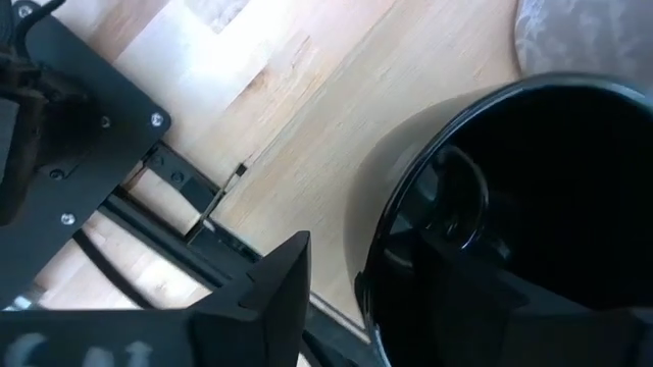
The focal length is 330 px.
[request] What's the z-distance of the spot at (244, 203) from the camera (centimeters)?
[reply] ~16.4 centimeters
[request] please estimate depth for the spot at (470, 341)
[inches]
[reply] ~2.8 inches
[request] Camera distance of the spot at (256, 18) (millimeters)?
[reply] ~280 millimeters
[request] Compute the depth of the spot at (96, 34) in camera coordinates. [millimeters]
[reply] ~259 millimeters
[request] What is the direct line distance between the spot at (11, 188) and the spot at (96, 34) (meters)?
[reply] ~0.166 meters
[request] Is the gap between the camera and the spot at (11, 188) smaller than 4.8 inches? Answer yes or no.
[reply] no
